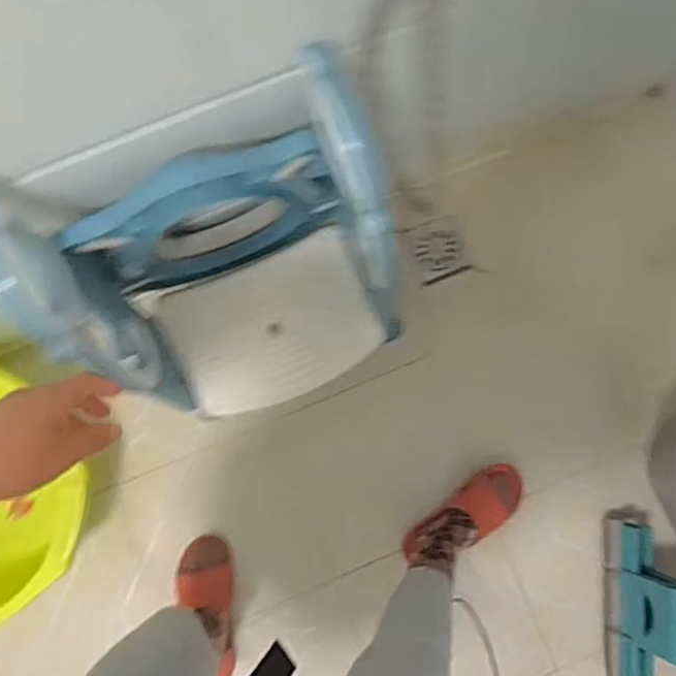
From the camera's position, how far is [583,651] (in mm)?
1098

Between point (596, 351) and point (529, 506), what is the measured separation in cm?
29.1

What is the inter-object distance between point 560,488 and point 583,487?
0.129ft

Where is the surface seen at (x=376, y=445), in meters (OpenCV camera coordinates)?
(0.072, 0.190, 1.168)

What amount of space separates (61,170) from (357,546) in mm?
777

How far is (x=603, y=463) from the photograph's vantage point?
3.653ft

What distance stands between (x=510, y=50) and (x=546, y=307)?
43.7 cm

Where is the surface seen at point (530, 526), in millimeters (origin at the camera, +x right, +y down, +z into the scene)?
(336, 326, 1122)

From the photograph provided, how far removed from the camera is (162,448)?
1147mm

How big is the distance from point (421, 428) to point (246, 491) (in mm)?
325

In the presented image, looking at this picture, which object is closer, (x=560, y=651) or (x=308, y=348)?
(x=308, y=348)

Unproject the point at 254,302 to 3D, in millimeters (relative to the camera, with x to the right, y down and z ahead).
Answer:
(-118, -51, 974)

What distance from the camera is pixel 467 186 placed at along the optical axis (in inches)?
46.23

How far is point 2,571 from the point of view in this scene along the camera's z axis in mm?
1105

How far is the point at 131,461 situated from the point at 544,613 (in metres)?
0.747

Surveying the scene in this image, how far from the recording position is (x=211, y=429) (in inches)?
45.52

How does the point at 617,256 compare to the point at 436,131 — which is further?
the point at 436,131

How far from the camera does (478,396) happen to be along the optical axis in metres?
1.151

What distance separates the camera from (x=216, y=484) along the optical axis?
45.71 inches

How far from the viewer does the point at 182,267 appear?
0.940 m

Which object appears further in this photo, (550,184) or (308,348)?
(550,184)
